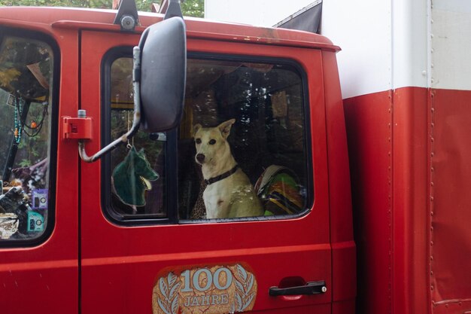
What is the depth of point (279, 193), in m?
2.42
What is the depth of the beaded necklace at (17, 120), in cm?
198.2
